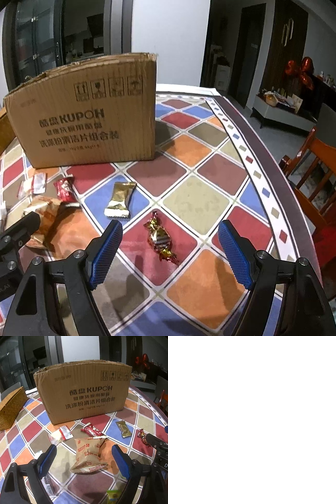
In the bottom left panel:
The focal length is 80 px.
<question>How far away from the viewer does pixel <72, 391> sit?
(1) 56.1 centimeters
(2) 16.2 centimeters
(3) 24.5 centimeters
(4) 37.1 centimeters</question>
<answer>2</answer>
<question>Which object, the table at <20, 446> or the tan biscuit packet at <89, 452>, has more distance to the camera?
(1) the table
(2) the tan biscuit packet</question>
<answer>1</answer>
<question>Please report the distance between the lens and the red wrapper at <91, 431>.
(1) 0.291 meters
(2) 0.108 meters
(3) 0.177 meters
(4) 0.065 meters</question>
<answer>3</answer>
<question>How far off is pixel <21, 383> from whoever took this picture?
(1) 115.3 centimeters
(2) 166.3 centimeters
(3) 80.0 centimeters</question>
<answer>1</answer>
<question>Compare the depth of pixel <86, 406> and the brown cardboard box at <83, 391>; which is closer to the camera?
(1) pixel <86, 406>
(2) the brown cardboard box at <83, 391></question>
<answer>2</answer>
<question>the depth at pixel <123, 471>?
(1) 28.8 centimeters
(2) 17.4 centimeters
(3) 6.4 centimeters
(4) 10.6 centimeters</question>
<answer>3</answer>
